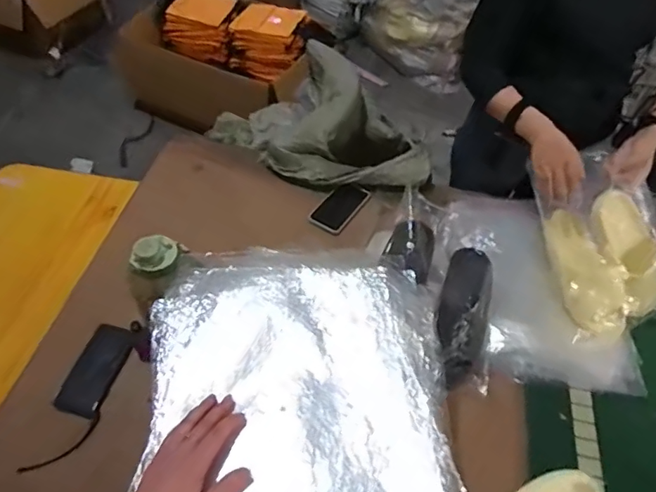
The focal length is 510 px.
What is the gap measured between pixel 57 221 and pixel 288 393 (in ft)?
2.385

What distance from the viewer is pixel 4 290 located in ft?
3.336

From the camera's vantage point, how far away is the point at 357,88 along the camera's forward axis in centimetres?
140.7

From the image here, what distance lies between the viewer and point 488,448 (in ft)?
2.823

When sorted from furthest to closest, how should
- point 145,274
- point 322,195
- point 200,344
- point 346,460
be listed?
point 322,195, point 145,274, point 200,344, point 346,460

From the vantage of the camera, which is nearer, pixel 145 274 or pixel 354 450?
pixel 354 450

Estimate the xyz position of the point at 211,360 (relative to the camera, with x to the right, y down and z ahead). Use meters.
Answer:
(-0.154, 0.152, 0.677)

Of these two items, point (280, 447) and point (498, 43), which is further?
point (498, 43)

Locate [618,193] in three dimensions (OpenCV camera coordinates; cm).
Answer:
(57.4, -10.4, 100.6)

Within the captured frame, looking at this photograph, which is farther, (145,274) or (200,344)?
(145,274)

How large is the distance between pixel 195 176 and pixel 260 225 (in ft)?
0.598

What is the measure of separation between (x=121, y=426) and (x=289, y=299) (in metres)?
0.410

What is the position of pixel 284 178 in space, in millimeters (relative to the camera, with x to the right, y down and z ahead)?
(-110, -170, 1292)

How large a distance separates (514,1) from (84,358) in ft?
3.600

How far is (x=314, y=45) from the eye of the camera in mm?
1578

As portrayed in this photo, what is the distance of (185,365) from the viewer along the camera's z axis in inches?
26.40

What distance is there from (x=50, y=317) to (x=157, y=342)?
18.63 inches

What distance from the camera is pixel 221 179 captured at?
1186 millimetres

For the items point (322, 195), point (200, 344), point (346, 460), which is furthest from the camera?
point (322, 195)

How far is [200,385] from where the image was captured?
2.144 ft

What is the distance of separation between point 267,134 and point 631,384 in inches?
42.28

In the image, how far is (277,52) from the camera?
2.376 meters

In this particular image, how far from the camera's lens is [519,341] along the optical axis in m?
1.017
